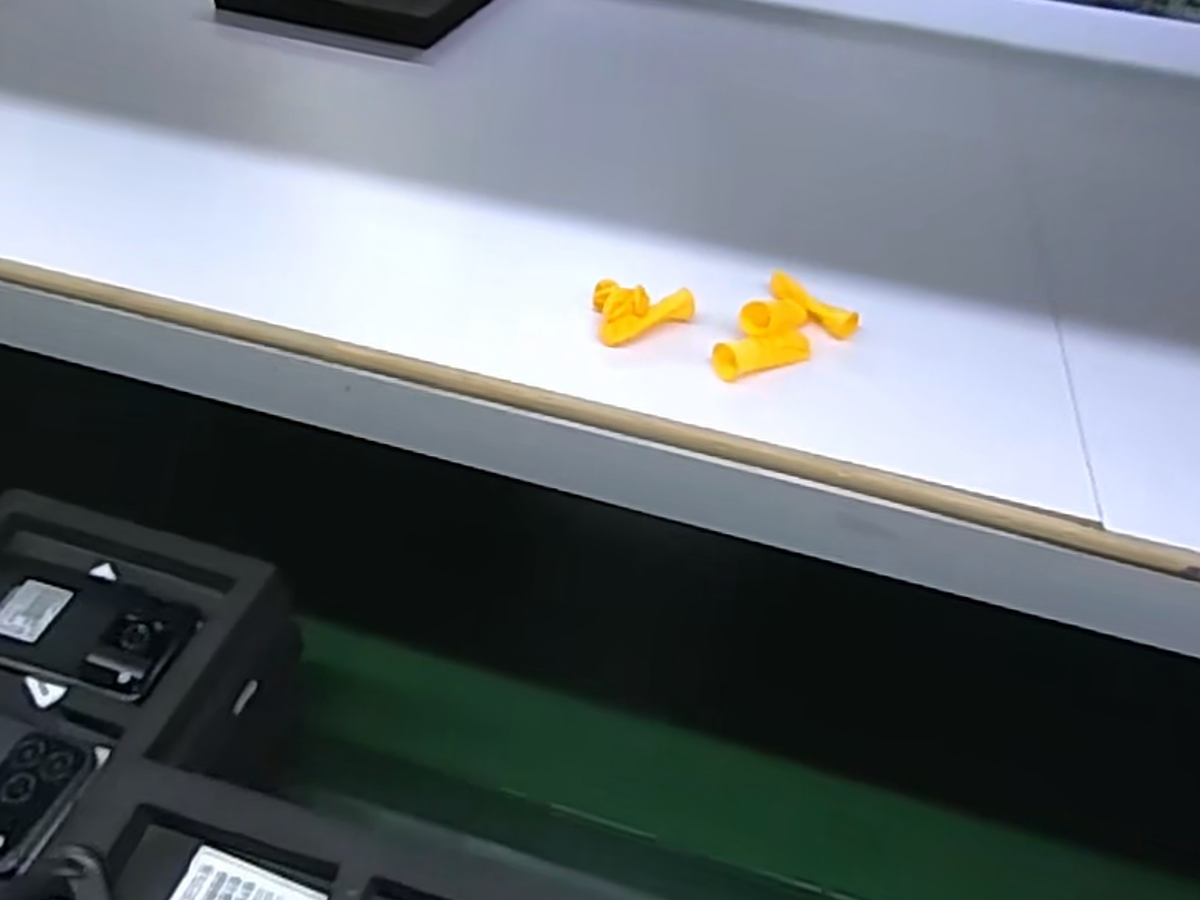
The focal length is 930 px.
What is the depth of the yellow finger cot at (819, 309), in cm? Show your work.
Edges: (768, 283), (857, 331)
Real size ≈ 5.9 cm
Size in the image = √((857 − 768)² + (331 − 283)²) = 101 px
Distance from the camera = focal length × real size ÷ size in the image = 930 × 5.9 ÷ 101 = 54.3 cm
